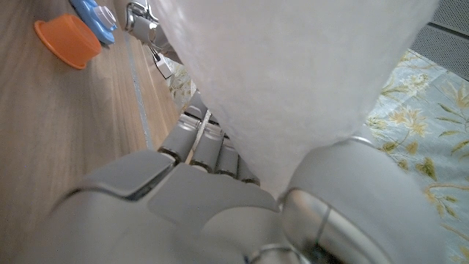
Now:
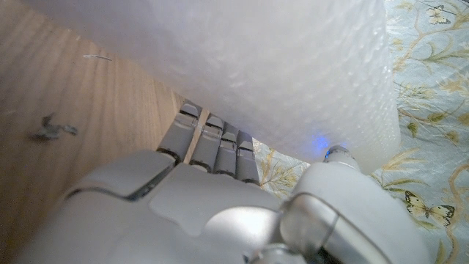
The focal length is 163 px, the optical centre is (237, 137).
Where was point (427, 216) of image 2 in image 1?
hidden
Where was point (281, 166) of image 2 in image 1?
hidden
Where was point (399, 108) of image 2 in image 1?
hidden
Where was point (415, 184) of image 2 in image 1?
hidden
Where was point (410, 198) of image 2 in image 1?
hidden
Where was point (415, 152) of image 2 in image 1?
hidden
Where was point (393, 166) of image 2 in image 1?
hidden
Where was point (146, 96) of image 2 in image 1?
[61, 165]
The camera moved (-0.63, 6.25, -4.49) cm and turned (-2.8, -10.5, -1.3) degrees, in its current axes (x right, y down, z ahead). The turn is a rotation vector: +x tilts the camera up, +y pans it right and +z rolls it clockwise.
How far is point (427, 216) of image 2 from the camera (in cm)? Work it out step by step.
Same point in image 1: hidden, so can't triangulate
Estimated depth: about 36.4 cm
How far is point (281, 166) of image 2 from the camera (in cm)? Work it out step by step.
Same point in image 1: hidden, so can't triangulate
Estimated depth: about 51.3 cm
